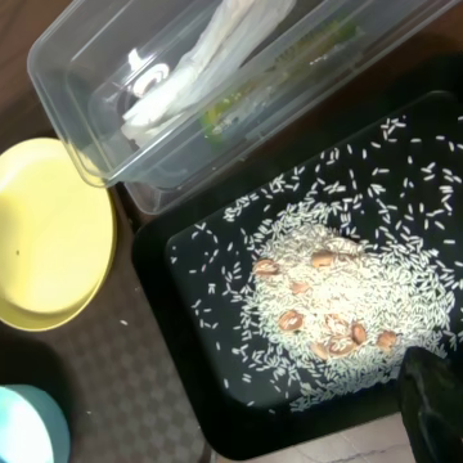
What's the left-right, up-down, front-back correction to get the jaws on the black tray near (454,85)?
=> 17.6cm right; 4.4cm up; 21.8cm forward
